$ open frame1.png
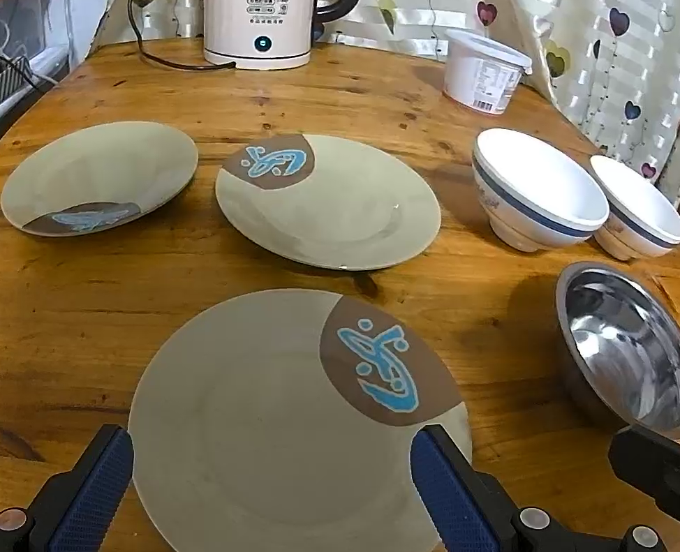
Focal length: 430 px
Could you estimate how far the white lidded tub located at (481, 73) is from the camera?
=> about 47.0 centimetres
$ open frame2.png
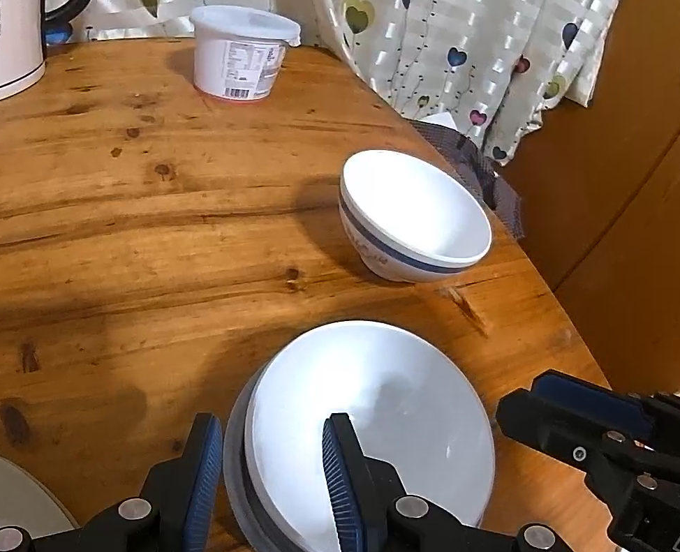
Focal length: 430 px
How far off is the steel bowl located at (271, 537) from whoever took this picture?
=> about 13.7 centimetres
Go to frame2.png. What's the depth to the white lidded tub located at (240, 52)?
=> about 37.8 centimetres
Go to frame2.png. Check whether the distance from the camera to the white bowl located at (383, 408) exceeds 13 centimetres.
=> yes
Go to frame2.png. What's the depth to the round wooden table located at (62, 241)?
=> about 23.9 centimetres
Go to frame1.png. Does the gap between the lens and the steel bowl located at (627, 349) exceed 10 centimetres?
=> yes
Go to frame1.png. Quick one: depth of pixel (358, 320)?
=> about 21.9 centimetres
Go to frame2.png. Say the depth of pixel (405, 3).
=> about 62.6 centimetres
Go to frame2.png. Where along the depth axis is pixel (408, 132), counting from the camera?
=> about 50.9 centimetres
